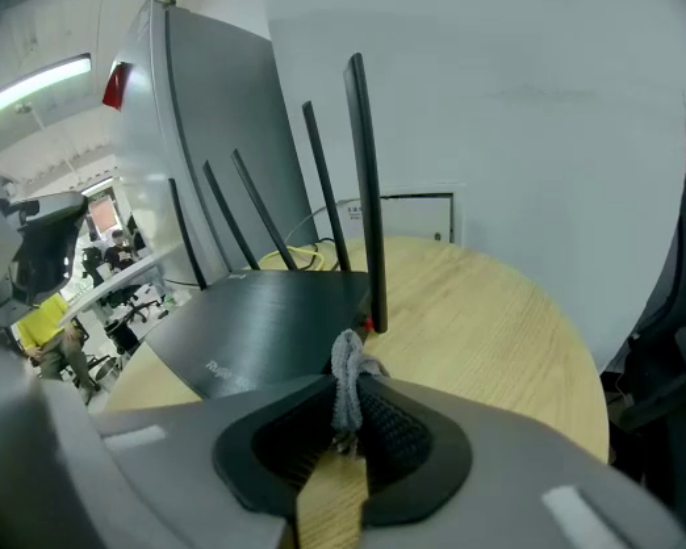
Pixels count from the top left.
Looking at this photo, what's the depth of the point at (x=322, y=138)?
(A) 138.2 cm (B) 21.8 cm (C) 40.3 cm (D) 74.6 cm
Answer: (C)
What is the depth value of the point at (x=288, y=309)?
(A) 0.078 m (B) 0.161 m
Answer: (B)
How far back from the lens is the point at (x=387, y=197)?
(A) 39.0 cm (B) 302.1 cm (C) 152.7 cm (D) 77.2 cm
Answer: (A)
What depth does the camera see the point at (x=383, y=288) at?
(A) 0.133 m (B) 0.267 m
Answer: (A)
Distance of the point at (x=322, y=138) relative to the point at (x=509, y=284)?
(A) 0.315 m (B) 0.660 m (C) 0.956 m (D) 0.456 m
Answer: (D)
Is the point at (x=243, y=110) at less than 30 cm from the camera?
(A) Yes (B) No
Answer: (B)
